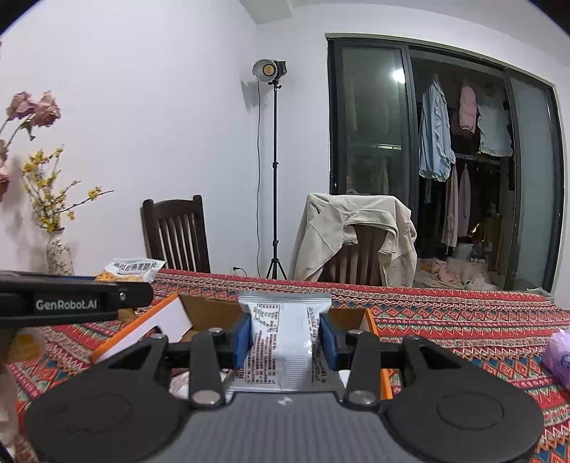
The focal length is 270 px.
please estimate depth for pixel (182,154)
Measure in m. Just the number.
1.09
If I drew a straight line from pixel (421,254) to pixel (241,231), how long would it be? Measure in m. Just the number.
2.45
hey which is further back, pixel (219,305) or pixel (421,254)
pixel (421,254)
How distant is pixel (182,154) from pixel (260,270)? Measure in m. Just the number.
1.10
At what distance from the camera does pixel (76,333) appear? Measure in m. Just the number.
0.38
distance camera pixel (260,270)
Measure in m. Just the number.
1.98
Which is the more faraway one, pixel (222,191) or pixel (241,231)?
pixel (241,231)
